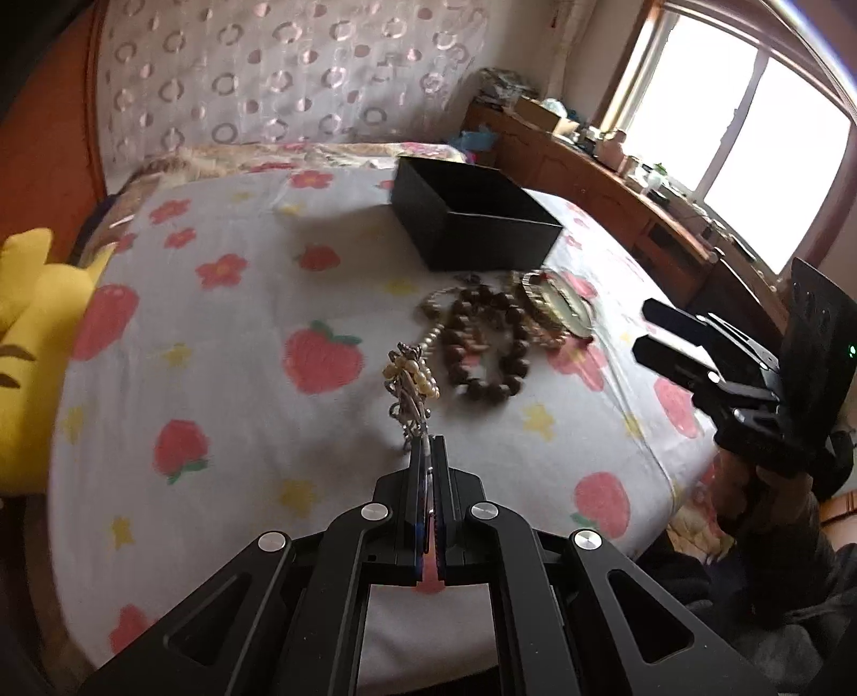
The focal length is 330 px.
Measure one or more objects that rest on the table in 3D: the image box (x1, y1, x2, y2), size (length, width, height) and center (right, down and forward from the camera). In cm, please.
brown wooden bead bracelet: [439, 284, 530, 403]; [9.1, 6.1, 1.6]; [3.9, -0.5, 22.0] cm

